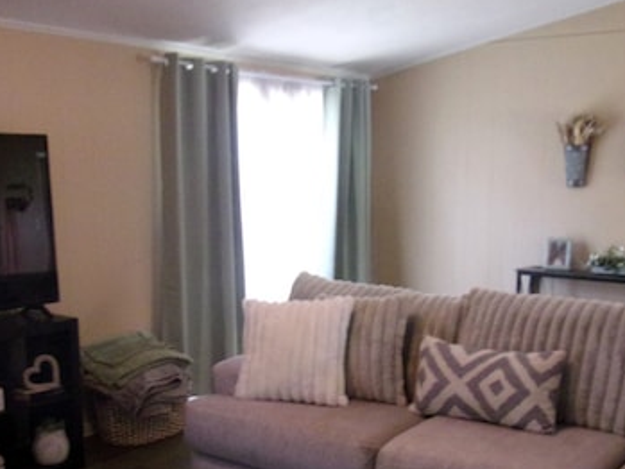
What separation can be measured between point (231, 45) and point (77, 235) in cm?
140

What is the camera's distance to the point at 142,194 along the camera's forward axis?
4135mm

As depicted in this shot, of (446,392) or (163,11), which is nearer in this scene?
(446,392)

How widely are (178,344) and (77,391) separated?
0.81 metres

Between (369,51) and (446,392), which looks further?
(369,51)

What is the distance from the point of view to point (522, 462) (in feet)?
7.39

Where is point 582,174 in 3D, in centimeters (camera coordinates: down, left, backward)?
(-38, -175, -489)

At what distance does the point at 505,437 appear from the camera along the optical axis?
2461 mm

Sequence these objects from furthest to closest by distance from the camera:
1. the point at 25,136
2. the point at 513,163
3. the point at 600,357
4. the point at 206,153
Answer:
the point at 513,163, the point at 206,153, the point at 25,136, the point at 600,357

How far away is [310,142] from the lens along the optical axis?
16.9 feet

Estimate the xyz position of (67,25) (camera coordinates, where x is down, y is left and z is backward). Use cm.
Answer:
(-97, 115, -370)

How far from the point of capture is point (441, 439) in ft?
8.13

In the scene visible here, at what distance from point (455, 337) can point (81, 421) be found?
5.75ft

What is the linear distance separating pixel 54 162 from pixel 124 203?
1.43 ft

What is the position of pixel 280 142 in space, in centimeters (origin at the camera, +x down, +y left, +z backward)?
(-58, 20, -492)

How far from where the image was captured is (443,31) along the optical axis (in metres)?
4.83

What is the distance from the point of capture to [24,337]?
3271mm

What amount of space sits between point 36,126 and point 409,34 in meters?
2.31

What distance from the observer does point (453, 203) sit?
5.52 m

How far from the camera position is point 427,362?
110 inches

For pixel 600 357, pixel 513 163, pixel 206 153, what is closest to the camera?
pixel 600 357

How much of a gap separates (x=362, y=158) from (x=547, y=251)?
1464 mm

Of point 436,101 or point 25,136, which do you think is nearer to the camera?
point 25,136
